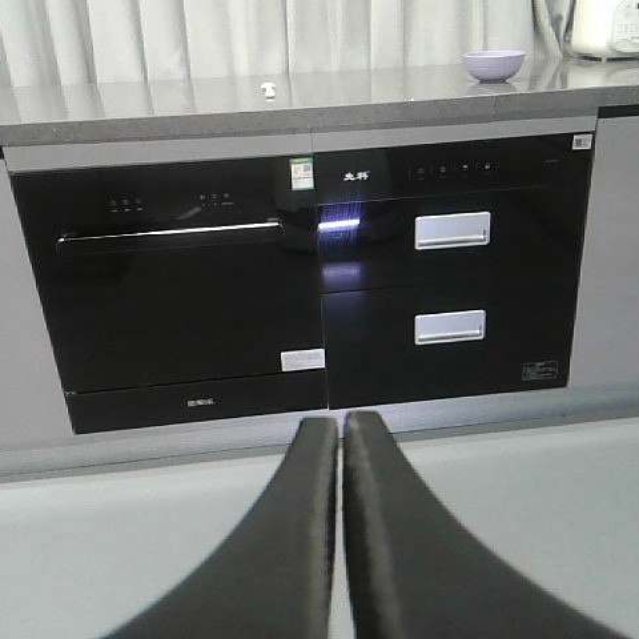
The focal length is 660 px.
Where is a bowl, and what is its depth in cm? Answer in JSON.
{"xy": [487, 65], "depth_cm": 141.4}
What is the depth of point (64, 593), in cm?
124.5
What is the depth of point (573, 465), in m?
1.519
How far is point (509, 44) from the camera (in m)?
1.881
